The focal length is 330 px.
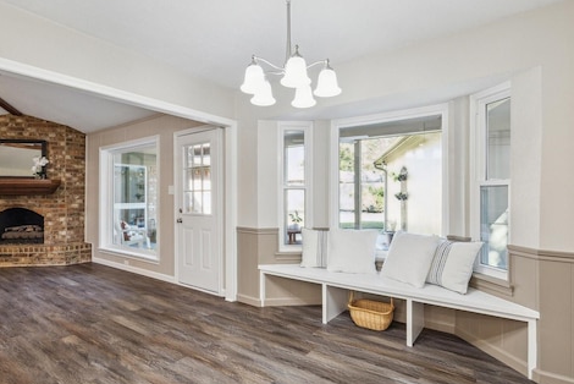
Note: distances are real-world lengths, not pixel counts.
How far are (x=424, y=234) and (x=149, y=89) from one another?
9.34 ft

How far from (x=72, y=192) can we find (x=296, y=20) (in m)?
5.44

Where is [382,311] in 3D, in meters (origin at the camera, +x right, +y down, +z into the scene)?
(0.89, 1.12, 3.16)

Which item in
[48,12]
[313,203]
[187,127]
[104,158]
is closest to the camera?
[48,12]

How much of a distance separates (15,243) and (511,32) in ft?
24.5

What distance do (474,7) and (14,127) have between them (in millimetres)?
6793

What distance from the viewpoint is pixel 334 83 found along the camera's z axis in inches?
76.0

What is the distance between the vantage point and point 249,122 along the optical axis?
3695 millimetres

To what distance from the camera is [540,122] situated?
2.26m

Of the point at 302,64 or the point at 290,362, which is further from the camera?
the point at 290,362

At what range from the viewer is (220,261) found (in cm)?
395

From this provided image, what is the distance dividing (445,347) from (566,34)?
2.31 m

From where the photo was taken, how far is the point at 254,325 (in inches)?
120

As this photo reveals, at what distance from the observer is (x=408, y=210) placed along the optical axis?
11.1ft

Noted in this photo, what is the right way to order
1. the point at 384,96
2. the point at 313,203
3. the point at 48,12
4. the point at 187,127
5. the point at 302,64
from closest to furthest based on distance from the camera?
the point at 302,64
the point at 48,12
the point at 384,96
the point at 313,203
the point at 187,127

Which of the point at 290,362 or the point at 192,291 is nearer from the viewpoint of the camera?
the point at 290,362

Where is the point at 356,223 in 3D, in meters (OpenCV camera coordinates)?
(0.74, 0.34, 3.68)

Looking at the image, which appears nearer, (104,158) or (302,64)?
(302,64)

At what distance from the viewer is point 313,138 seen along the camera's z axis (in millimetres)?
3705

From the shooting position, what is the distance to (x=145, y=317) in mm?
3195

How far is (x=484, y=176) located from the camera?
2821mm

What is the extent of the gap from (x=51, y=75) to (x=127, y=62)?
62 centimetres

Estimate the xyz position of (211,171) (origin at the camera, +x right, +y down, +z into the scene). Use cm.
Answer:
(-93, -24, 405)
